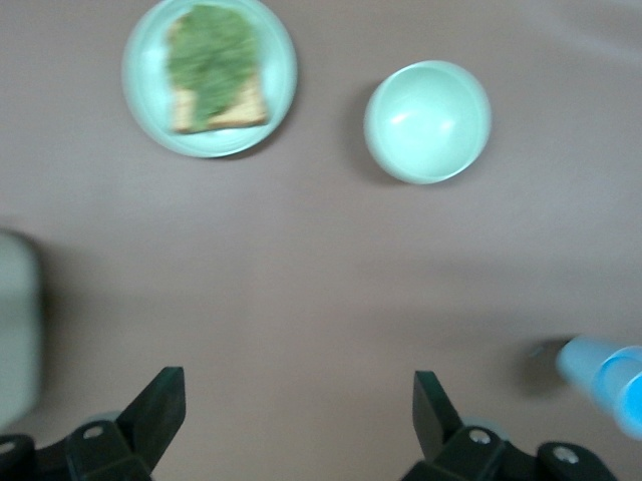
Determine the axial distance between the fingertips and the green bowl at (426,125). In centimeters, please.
33.9 centimeters
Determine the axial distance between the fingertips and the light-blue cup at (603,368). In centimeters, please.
26.6 centimeters
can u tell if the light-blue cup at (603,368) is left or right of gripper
right
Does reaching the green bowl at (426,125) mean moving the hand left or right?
right
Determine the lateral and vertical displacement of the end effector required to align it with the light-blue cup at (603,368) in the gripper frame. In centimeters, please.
32.7 centimeters to the right / 10.2 centimeters down
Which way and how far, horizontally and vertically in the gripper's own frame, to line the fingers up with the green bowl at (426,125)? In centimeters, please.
13.8 centimeters to the right / 18.3 centimeters up
